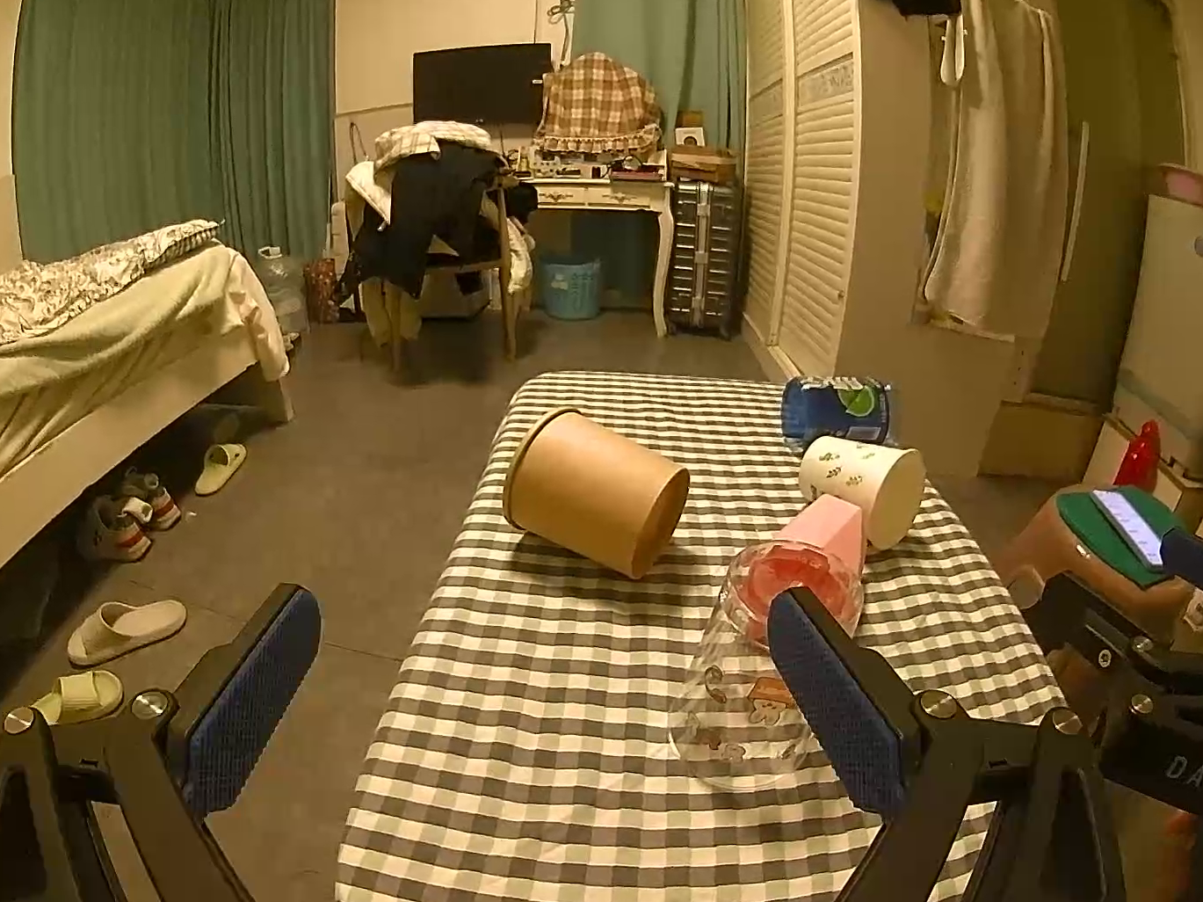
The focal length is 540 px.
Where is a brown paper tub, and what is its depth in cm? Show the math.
Position in the image: (596, 493)
Edges: (568, 548), (620, 435)
Size in the image = sqrt((620 - 568)^2 + (548 - 435)^2) = 124 px
Actual size: about 7.1 cm
Distance = focal length * actual size / size in the image = 540 * 7.1 / 124 = 30.9 cm
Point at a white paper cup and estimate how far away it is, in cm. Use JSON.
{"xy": [879, 477], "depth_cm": 29.3}
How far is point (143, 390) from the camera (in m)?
0.99
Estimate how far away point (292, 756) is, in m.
0.65
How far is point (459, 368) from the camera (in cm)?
203.0
